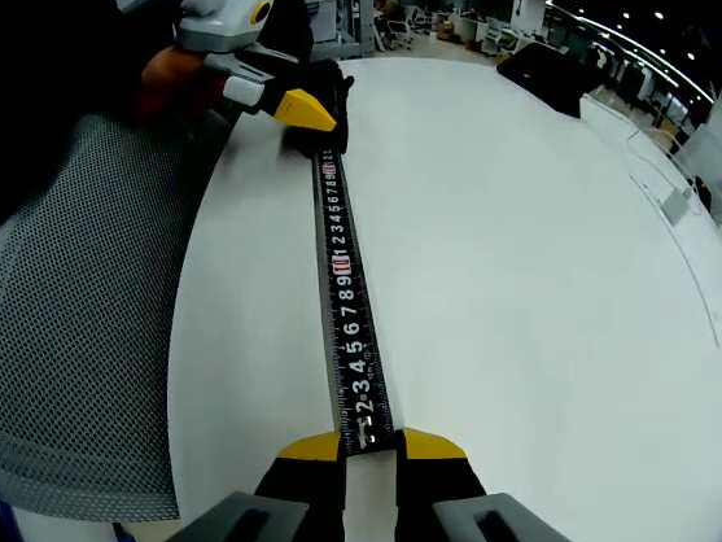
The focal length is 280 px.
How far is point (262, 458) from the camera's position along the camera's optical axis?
11.0cm

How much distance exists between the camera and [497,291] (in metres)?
0.156

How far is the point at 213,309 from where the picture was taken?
0.519 feet

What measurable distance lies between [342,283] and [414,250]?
52 mm

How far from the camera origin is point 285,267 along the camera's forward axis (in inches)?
6.77

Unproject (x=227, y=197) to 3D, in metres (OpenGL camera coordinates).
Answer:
(-0.118, 0.067, -0.218)

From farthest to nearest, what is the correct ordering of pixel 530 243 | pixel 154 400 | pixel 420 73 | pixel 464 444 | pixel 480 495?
1. pixel 420 73
2. pixel 530 243
3. pixel 154 400
4. pixel 464 444
5. pixel 480 495

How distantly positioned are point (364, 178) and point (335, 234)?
0.068m

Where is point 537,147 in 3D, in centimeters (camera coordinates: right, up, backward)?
(20.8, 15.5, -25.7)

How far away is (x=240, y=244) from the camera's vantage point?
18.6 cm

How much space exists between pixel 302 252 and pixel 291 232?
0.82 inches

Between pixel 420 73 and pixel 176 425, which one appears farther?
pixel 420 73

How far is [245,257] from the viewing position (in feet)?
0.586

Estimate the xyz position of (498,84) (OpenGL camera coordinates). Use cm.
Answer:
(25.5, 36.6, -39.0)

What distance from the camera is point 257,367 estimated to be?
137 mm

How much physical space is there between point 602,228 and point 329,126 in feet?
0.874

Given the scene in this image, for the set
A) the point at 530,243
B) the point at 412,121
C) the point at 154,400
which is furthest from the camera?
the point at 412,121

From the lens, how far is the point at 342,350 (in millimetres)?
129

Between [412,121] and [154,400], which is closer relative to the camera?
[154,400]

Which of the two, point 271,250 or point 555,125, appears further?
point 555,125

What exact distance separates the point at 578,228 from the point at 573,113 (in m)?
0.370

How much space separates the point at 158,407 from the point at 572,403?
26.3 centimetres

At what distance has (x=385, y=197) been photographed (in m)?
0.202
